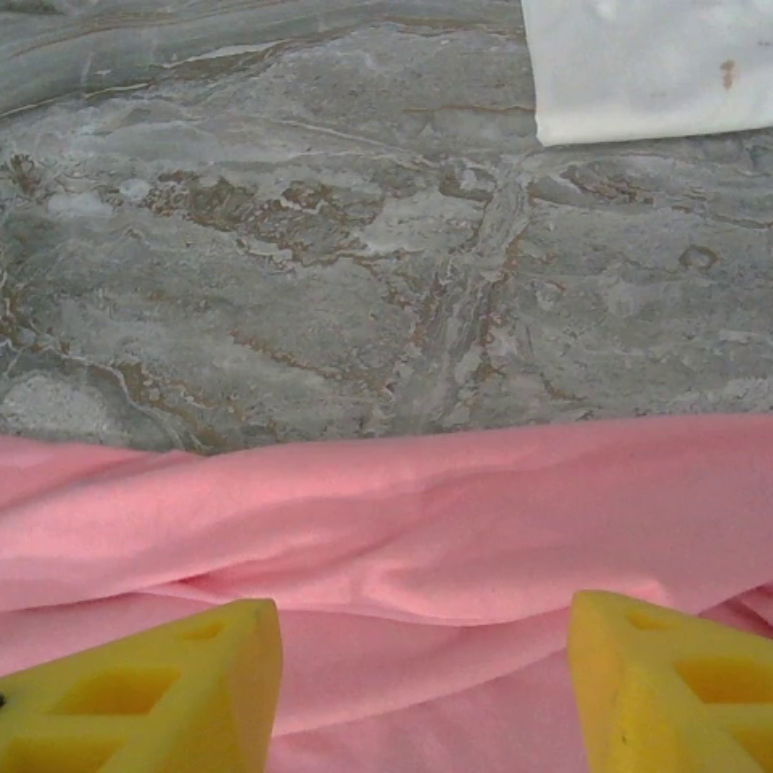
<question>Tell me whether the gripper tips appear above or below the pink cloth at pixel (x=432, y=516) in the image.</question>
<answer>below</answer>
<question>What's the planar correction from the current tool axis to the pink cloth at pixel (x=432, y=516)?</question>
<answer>right 0.5 cm, then down 6.7 cm</answer>
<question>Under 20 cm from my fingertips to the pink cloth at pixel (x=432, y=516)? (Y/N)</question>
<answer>Y</answer>
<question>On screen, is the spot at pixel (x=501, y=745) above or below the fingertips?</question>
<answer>below</answer>
